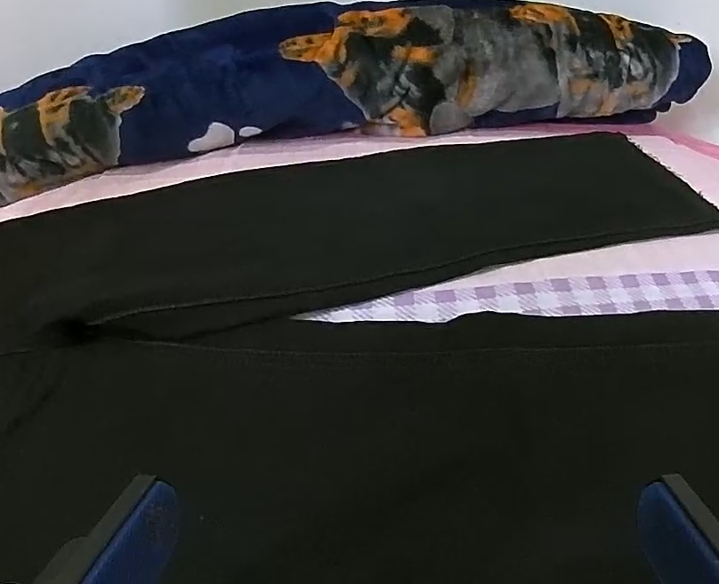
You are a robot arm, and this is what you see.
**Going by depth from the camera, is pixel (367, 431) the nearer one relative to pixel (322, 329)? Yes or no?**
yes

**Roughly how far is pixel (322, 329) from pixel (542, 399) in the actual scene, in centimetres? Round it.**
14 centimeters

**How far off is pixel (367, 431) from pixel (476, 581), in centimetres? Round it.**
10 centimeters

